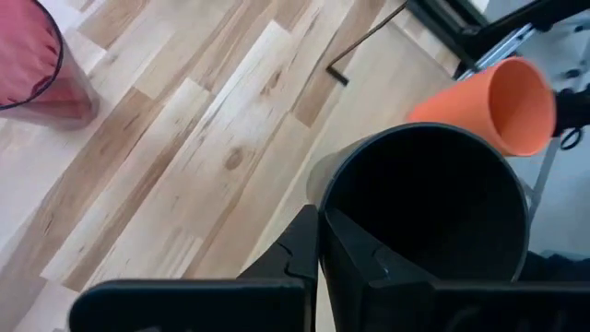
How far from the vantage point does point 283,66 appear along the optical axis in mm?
435

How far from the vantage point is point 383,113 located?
31.2 centimetres

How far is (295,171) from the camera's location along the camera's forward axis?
1.424 feet

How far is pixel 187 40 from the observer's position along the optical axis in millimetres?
389

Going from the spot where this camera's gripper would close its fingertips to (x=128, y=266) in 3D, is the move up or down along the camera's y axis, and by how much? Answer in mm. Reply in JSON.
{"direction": "down", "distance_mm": 98}

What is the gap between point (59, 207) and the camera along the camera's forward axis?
33.3cm

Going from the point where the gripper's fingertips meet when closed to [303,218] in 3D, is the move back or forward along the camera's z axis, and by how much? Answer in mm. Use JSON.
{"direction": "back", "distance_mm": 18}

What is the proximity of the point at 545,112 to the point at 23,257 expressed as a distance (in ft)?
1.731

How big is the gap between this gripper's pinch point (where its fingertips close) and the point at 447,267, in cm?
7.2

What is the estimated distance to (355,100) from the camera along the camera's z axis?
0.300m

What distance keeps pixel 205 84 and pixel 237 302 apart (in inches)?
15.69

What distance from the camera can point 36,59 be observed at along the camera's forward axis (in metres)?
0.296

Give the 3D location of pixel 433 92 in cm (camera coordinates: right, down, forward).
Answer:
(15.6, -8.7, 33.9)

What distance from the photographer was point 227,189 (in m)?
0.399

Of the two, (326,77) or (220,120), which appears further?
(326,77)

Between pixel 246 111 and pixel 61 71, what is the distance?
226mm

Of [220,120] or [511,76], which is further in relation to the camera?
[220,120]

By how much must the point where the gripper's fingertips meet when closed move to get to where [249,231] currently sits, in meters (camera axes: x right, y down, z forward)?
(-0.075, 0.067, 0.298)

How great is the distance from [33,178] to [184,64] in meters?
0.215

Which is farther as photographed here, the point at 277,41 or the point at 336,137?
the point at 277,41

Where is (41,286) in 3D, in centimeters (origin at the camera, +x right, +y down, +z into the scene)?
(-28.1, 13.0, 32.6)

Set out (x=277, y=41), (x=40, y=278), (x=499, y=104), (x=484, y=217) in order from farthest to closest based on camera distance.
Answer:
(x=277, y=41) → (x=40, y=278) → (x=499, y=104) → (x=484, y=217)

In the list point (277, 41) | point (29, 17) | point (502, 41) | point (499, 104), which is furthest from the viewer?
point (502, 41)

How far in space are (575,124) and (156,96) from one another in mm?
705

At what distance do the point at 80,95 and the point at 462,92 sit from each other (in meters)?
0.333

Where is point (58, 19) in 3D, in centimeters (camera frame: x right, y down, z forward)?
(-27.4, -17.1, 33.9)

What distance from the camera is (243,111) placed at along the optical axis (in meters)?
0.411
